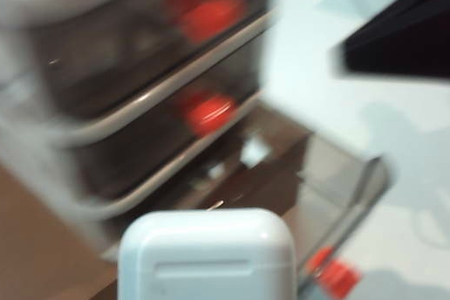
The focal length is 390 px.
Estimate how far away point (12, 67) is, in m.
0.140
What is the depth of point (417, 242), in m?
0.347
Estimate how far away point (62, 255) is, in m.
0.231
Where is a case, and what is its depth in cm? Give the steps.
Position in the image: (207, 299)
Endpoints: (118, 297), (296, 297)
Size in the image = 296 - 118 = 178 px
Actual size ~ 4.3 cm
Depth = focal length * actual size / size in the image = 390 * 4.3 / 178 = 9.4 cm
